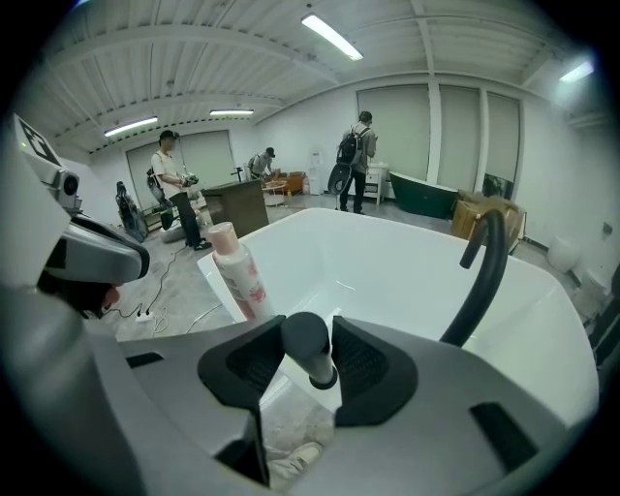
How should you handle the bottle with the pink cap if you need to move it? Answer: Grip its middle gently, keep upright
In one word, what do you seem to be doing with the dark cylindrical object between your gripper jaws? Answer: Grasping
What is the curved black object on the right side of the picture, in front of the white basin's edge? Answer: A curved black faucet or pipe
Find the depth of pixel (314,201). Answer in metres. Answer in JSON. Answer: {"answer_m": 3.44}
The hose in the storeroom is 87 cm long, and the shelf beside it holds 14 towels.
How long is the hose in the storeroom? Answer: The hose in the storeroom is 87 cm long.
